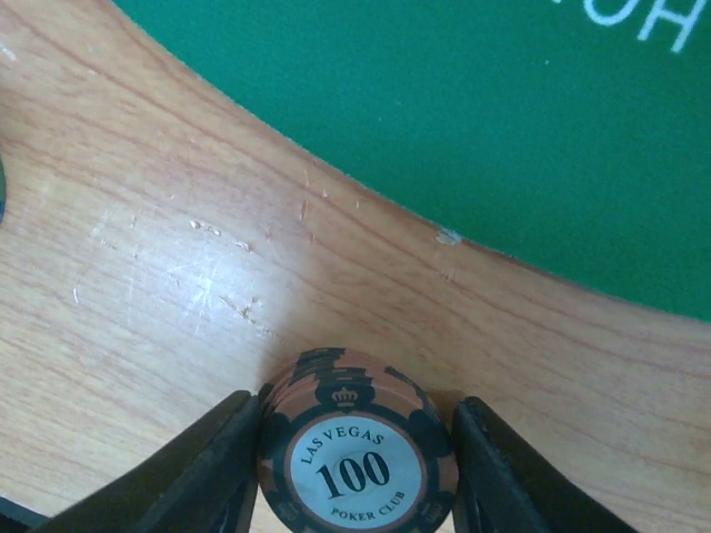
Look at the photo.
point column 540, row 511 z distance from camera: 0.053 meters
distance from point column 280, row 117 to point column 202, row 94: 0.017 meters
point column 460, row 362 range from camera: 0.094 meters
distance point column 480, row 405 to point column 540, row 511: 0.032 meters
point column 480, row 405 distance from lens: 0.085 meters
